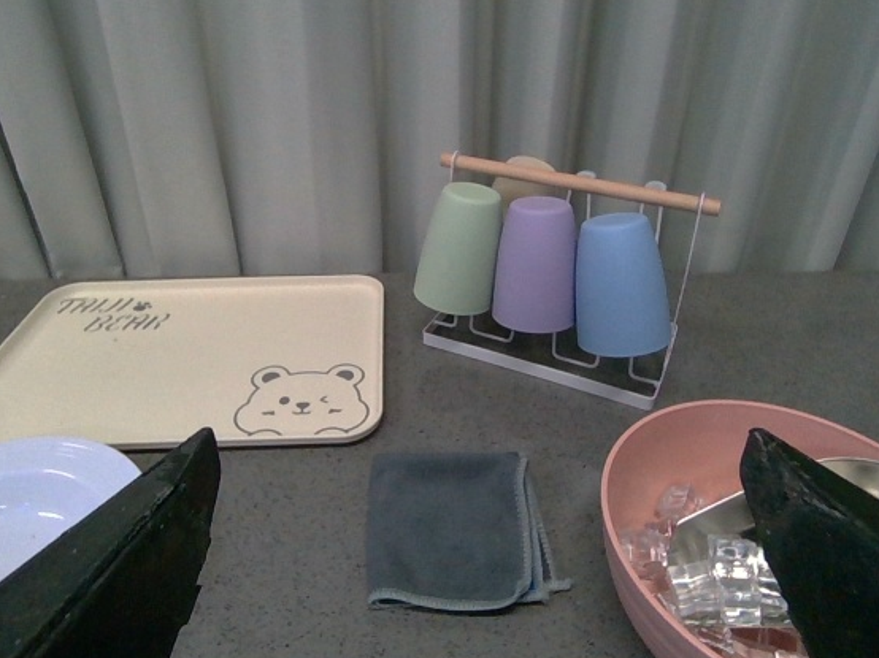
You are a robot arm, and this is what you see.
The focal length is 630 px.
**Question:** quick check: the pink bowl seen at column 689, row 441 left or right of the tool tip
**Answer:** right

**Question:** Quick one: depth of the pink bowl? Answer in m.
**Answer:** 0.421

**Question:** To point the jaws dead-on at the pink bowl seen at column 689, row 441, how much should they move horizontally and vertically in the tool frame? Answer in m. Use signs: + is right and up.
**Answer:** (0.174, -0.221)

